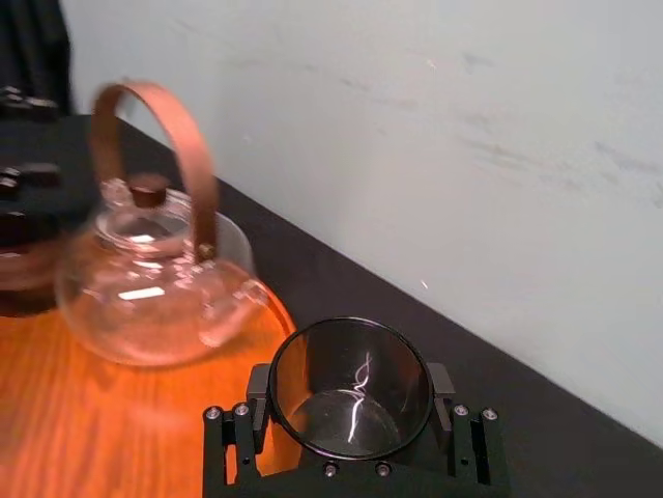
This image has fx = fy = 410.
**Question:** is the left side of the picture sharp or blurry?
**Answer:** it's rather blurry on the left side.

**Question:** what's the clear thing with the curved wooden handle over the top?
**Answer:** it's a glass teapot.

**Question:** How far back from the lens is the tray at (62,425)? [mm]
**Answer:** 254 mm

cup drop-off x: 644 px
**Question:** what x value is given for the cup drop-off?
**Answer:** 644 px

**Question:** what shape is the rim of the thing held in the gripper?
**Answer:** round, like a circle

